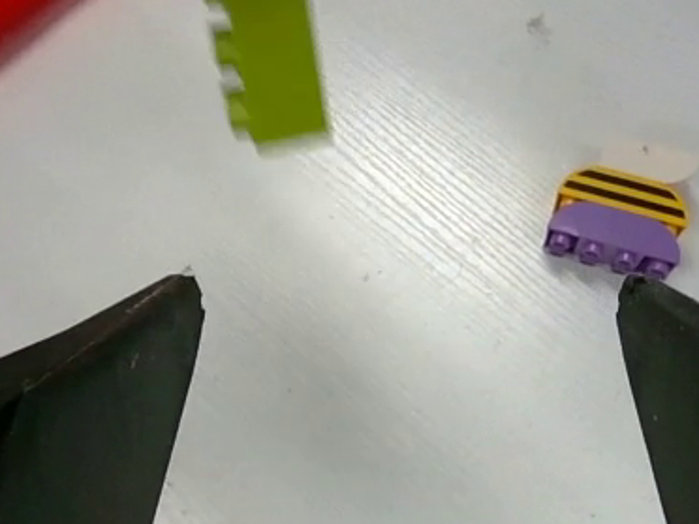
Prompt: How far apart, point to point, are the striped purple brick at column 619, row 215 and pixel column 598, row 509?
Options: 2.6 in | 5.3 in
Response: 5.3 in

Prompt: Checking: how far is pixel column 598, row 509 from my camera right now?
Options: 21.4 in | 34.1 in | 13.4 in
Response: 13.4 in

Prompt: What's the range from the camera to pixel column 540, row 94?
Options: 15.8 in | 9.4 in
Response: 15.8 in

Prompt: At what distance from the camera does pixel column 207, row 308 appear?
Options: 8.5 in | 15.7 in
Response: 15.7 in

